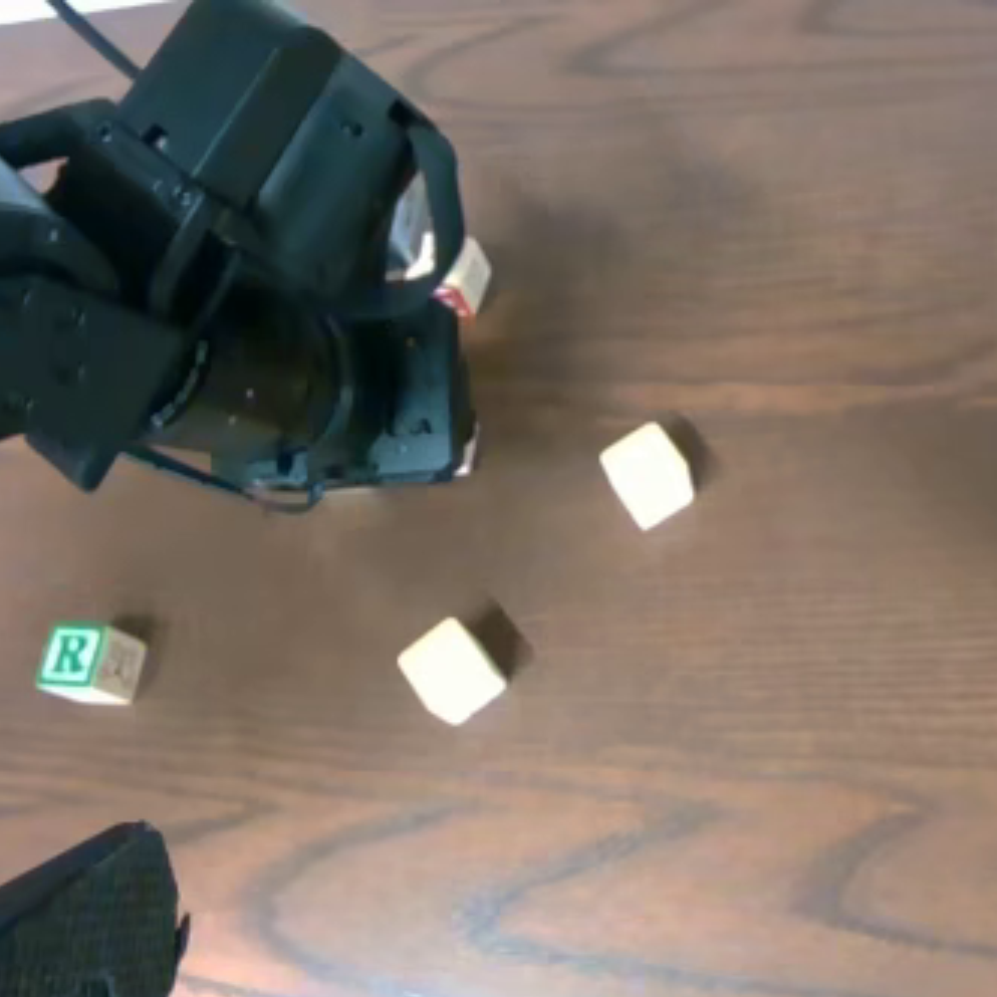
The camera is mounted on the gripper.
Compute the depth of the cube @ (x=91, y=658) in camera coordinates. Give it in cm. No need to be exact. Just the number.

44

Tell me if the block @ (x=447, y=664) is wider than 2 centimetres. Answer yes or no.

yes

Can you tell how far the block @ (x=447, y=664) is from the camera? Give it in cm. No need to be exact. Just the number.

41

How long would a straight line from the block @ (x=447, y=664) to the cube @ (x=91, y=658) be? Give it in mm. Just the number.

169

